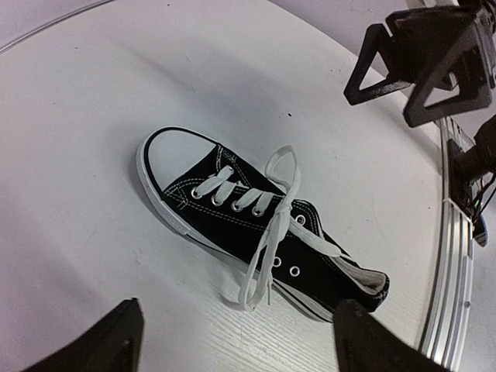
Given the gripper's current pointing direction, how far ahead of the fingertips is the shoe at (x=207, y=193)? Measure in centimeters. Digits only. 11.6
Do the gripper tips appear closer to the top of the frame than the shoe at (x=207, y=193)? no
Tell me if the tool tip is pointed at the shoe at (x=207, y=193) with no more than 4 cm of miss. yes
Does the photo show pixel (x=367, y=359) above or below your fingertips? below
